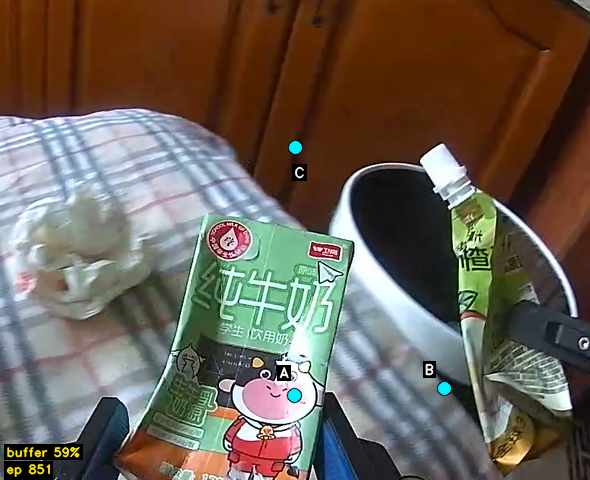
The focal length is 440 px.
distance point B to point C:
61 cm
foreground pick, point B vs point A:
Point A
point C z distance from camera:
78 cm
